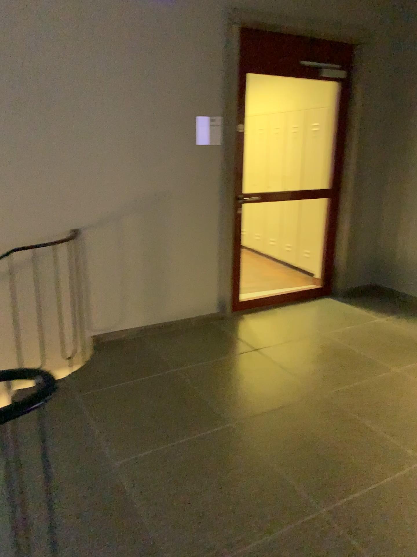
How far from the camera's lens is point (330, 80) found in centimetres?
418

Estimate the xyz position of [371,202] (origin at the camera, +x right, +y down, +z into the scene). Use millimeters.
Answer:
(1678, -716, 4719)

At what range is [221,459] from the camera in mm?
2285

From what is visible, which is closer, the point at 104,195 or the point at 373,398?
the point at 373,398

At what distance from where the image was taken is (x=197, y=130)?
3.59m

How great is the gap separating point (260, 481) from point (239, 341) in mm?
1585

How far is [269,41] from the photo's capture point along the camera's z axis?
148 inches

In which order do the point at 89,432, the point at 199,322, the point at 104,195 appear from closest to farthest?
the point at 89,432 → the point at 104,195 → the point at 199,322

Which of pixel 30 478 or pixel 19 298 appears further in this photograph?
pixel 19 298

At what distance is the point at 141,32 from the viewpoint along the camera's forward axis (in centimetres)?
321

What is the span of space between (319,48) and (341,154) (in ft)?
3.15

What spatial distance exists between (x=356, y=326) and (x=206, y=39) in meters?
2.61

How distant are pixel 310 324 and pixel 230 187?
4.49 ft

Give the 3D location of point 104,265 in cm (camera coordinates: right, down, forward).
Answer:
(-79, -5, 351)

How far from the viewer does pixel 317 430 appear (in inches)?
98.8

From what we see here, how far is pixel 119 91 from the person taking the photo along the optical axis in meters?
3.24

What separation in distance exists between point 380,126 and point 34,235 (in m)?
3.39

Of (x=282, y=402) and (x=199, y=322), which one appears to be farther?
(x=199, y=322)

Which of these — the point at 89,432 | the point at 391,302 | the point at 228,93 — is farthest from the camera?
the point at 391,302

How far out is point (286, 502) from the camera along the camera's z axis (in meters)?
2.01

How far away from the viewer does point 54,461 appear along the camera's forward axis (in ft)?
7.38

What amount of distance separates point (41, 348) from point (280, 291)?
238cm

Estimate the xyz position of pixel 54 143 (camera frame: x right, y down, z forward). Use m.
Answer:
(-1.03, -0.87, 3.10)
